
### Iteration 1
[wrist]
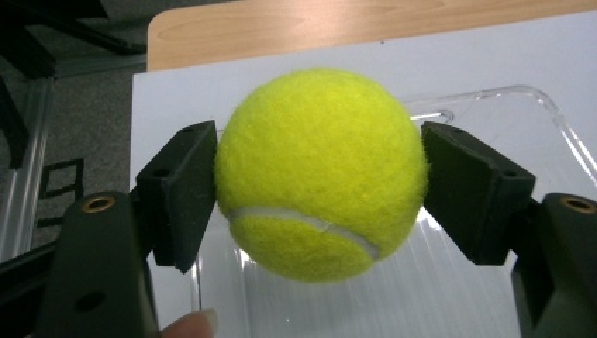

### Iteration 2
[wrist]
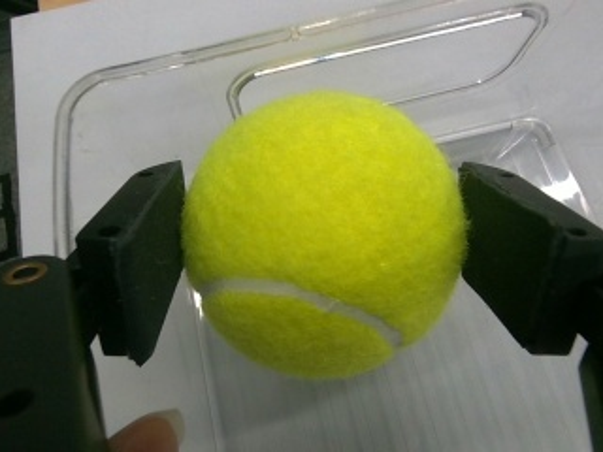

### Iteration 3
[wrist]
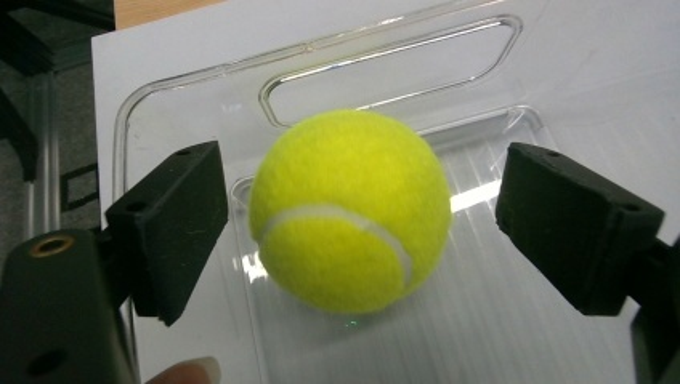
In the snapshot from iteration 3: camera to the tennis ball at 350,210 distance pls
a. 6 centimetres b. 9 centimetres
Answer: b. 9 centimetres
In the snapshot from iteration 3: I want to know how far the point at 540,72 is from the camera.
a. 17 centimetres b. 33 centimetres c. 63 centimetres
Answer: a. 17 centimetres
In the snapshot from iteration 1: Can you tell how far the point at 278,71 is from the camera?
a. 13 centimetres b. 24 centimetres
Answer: b. 24 centimetres
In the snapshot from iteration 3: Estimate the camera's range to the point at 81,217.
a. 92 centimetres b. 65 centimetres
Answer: a. 92 centimetres
